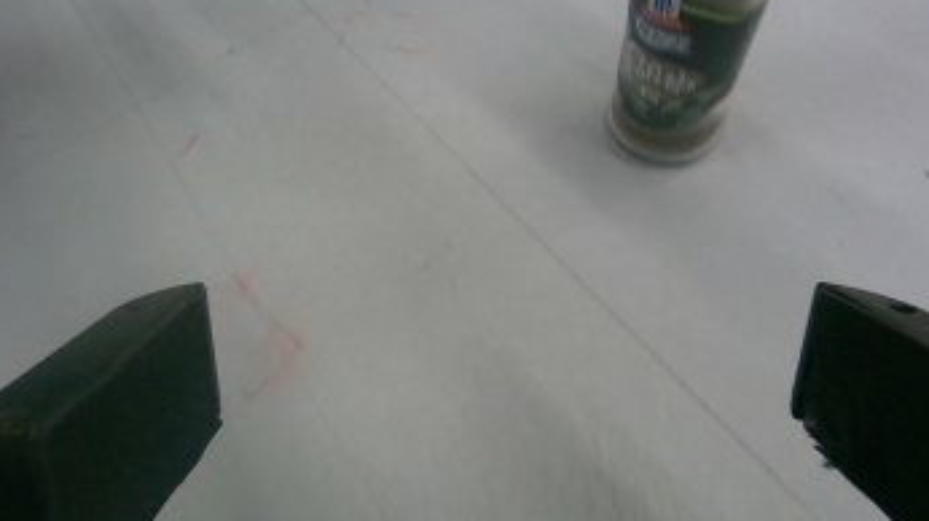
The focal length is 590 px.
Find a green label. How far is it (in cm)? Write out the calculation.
Pixel: (686, 41)
Edge pixels: (625, 51), (738, 75)
Size in the image = sqrt((738 - 625)^2 + (75 - 51)^2) = 116 px
Real size ≈ 3.5 cm
Distance = focal length * real size / size in the image = 590 * 3.5 / 116 = 17.8 cm
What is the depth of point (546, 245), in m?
0.20
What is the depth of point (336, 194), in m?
0.22
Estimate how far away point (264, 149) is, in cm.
23.9
